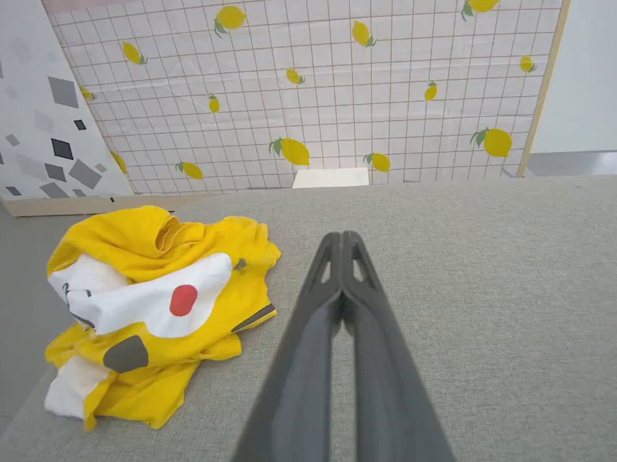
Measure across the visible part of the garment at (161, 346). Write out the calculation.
Physical span ≈ 16.3 cm
Endpoints: (160, 427), (165, 210)
Span in the image = √((165 - 160)² + (427 - 210)²) = 217 px
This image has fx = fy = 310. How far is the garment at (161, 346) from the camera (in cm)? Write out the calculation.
Depth = focal length · physical span / span in the image = 310 · 16.3 / 217 = 23.3 cm
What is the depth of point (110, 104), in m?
0.895
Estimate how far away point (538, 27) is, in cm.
73.1
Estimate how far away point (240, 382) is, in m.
0.233
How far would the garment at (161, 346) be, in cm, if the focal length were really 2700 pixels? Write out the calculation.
Depth = focal length · physical span / span in the image = 2700 · 16.3 / 217 = 202.8 cm
